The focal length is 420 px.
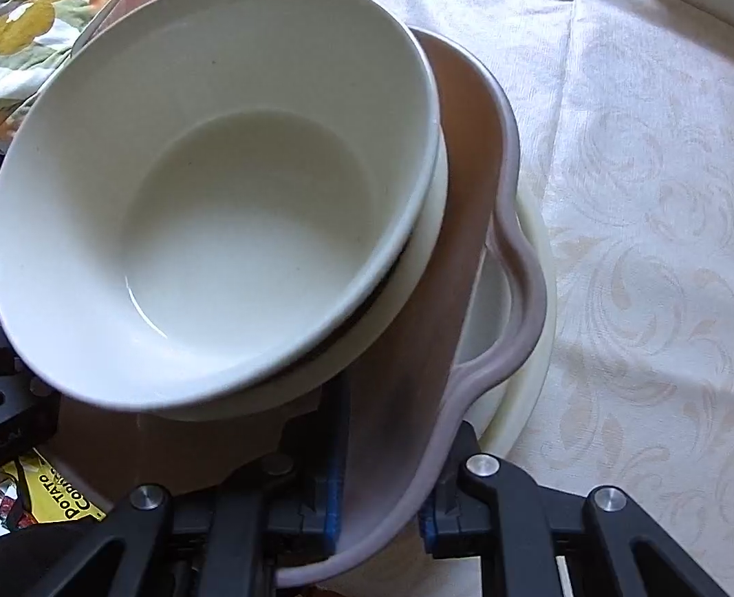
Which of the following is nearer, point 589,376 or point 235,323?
point 235,323

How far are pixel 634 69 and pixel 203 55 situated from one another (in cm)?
21.8

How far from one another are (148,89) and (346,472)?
12.2 cm

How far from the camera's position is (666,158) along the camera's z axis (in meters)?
0.162

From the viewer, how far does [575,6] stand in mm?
191

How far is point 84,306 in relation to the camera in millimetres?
96

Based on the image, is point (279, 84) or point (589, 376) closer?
point (279, 84)

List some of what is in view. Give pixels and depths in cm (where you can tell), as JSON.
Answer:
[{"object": "yellow snack bag", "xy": [49, 485]}, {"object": "bowls", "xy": [228, 220], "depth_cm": 11.8}, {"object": "cream plate", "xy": [535, 379]}, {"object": "mauve plate", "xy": [461, 262]}, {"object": "round table", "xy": [681, 234], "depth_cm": 15.3}]

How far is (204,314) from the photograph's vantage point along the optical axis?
0.111 meters

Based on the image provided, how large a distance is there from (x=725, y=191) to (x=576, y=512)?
0.627 feet

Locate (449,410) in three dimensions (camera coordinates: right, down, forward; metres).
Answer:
(0.015, 0.020, 0.075)

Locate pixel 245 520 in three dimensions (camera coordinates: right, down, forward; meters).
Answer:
(-0.022, 0.040, 0.066)

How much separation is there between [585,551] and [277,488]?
61mm

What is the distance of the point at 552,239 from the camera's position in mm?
163

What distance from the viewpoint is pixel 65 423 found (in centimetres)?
8.8

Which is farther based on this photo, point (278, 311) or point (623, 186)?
point (623, 186)

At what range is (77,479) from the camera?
0.081 metres

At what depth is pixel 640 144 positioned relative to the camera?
16.6cm
